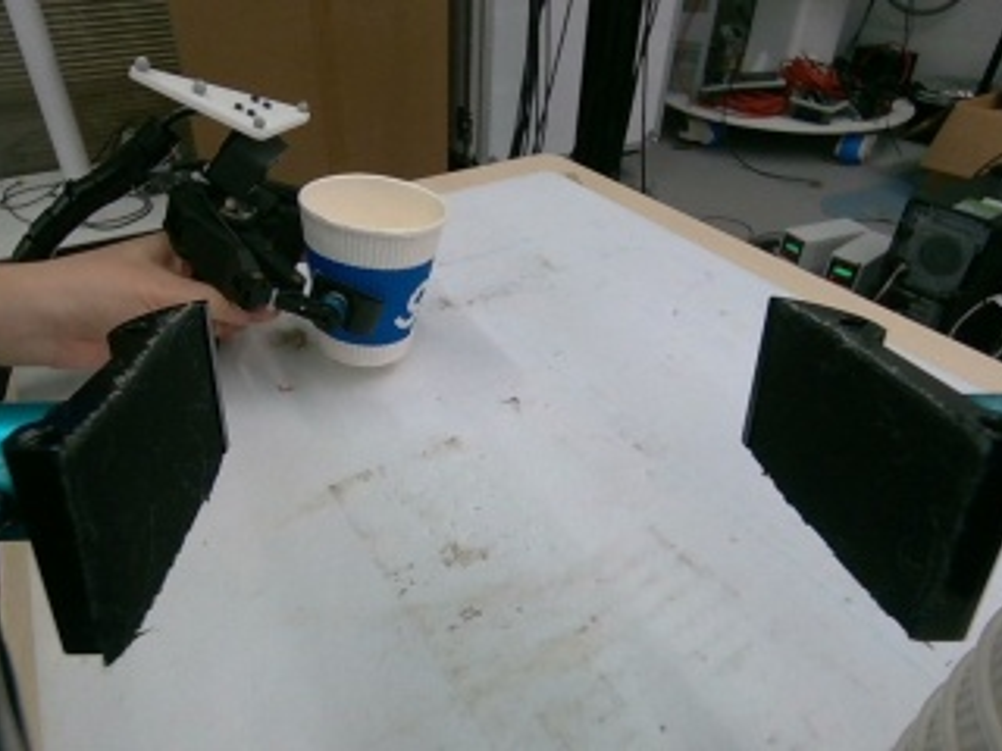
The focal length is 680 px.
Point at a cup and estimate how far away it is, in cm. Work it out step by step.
Position in the image: (380, 211)
Edges: (372, 176), (372, 364)
Apparent size = 364 - 176 = 188 px
Real size ~ 10.9 cm
Depth = focal length * real size / apparent size = 680 * 10.9 / 188 = 39.4 cm
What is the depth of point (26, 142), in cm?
214.5
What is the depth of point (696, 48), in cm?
300.6
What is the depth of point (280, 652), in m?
0.27
